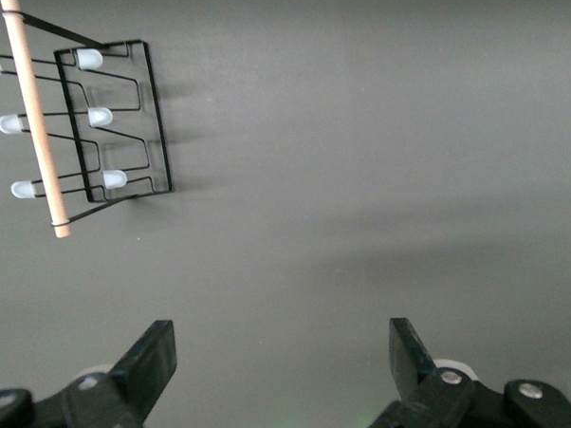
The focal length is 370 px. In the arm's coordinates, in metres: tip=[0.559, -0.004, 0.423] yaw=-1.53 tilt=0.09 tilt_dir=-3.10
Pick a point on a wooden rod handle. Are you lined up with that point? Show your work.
Wooden rod handle: at (51, 188)
Going straight down, the gripper lands at: (300, 197)
Gap right in the image: about -0.276 m
Gap up in the image: about 0.042 m
Image right, in the arm's axes = (cos(yaw), sin(yaw)) = (cos(-1.53), sin(-1.53)) = (0.041, -0.999)
Image up, in the arm's axes = (-sin(yaw), cos(yaw)) = (0.999, 0.041)
Move = gap right * image right + gap up * image up = -0.276 * (0.041, -0.999) + 0.042 * (0.999, 0.041) = (0.031, 0.277) m
Goal = tip + move = (0.559, -0.004) + (0.031, 0.277) = (0.590, 0.273) m
Length of the move = sqrt(0.031^2 + 0.277^2) = 0.279 m
Lined up (within 0.02 m)? 0.279 >= 0.02, so no
